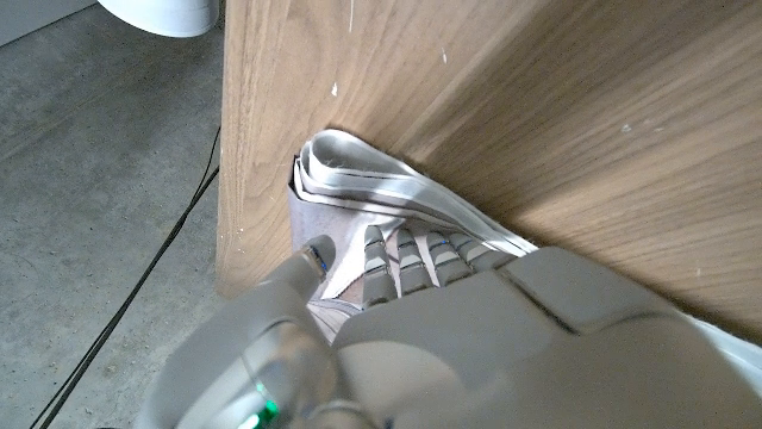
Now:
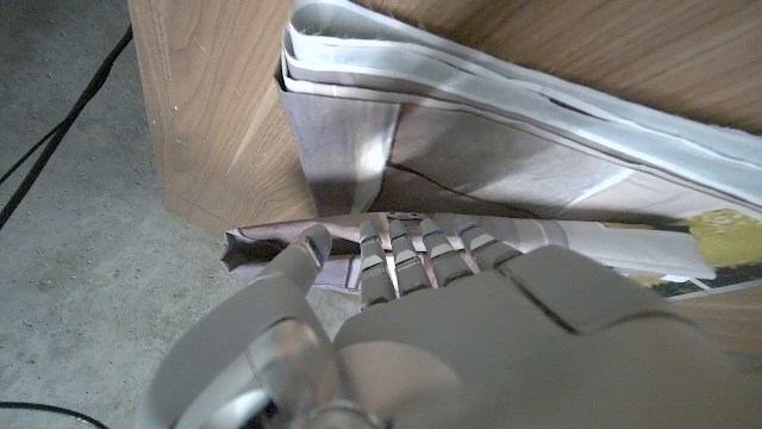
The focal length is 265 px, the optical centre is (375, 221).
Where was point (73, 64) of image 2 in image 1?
[161, 177]
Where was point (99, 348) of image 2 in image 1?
out of view
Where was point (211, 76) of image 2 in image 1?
[275, 214]
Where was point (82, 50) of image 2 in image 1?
[170, 165]
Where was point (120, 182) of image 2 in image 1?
[183, 271]
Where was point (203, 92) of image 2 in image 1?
[266, 222]
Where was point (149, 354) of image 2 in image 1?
out of view
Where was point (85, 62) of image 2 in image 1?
[170, 174]
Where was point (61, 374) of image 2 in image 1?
out of view
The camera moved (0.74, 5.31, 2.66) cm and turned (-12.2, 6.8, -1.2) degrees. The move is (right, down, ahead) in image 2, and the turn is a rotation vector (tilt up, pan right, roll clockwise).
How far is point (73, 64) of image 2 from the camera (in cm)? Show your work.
Same point in image 1: (161, 177)
Lens distortion: small, but non-square pixels can throw off triangulation
Depth by eye ≈ 63.3 cm
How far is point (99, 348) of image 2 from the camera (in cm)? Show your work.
Same point in image 1: out of view, so can't triangulate
Depth by eye ≈ 65.7 cm
